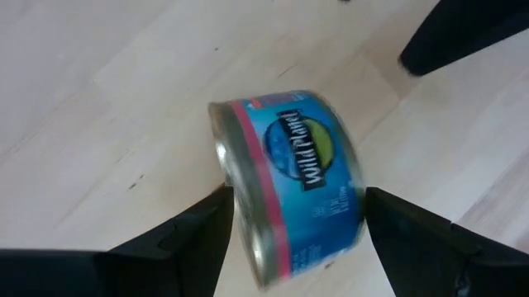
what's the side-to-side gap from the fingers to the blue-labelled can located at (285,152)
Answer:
left by 0.4 cm
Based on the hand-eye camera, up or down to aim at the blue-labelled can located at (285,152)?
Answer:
up
